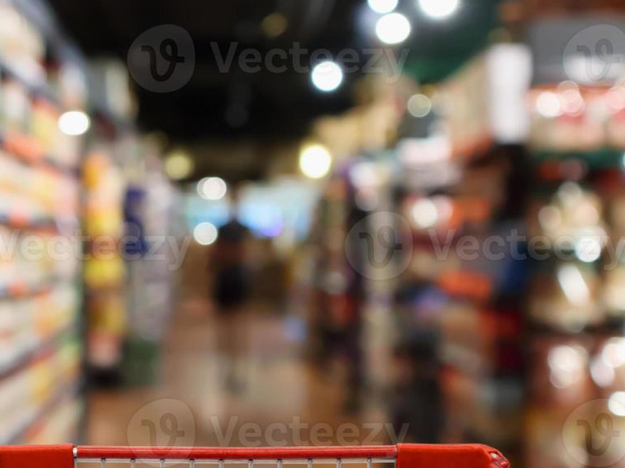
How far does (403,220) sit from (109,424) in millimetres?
2730

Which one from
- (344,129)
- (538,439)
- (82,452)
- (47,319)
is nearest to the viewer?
(82,452)

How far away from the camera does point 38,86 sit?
4.31 metres

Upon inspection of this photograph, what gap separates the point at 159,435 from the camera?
5.01m

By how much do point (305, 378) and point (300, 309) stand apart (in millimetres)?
2836

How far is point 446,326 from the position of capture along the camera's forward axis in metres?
3.83

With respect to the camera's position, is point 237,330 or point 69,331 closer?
point 69,331

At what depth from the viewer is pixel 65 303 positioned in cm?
502

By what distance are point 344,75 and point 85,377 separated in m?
5.44

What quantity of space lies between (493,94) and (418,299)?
5.84 feet

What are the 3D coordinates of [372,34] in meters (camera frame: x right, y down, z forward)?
(0.52, -1.83, 6.59)

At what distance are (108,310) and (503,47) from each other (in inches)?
170

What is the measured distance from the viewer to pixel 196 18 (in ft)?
22.3

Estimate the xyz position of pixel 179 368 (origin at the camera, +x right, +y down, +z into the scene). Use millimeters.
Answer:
(-1530, 1554, 7738)

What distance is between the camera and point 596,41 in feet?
9.50

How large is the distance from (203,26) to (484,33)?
8.87 feet

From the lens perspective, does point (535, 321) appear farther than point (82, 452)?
Yes

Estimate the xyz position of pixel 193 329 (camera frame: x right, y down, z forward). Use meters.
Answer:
(-1.93, 1.55, 10.93)

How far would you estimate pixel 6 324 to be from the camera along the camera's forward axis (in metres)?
3.61

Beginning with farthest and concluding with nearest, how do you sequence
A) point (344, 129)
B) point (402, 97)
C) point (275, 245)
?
point (275, 245) → point (344, 129) → point (402, 97)

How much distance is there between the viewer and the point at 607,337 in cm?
292

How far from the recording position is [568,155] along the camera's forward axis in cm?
292

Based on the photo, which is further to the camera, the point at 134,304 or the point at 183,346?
the point at 183,346
